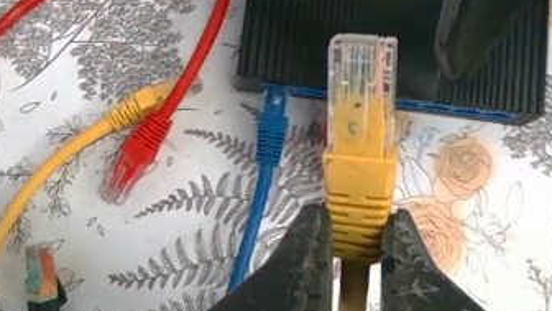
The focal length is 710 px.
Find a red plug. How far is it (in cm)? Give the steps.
Position in the image: (142, 148)
Endpoints: (104, 197), (167, 115)
Apparent span = sqrt((167 - 104)^2 + (197 - 115)^2) = 103 px
True span ≈ 4.7 cm
Depth = focal length * true span / apparent span = 710 * 4.7 / 103 = 32.4 cm
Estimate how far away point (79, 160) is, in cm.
31.3
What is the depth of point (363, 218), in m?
0.13
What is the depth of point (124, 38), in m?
0.33
